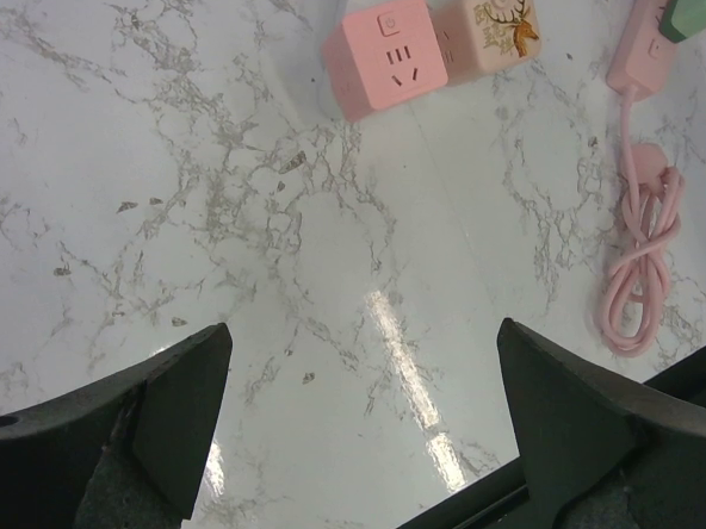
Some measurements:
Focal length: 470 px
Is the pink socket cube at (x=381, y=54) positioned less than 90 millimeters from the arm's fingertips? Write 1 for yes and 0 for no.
0
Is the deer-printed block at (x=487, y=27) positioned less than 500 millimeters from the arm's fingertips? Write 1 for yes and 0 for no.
1
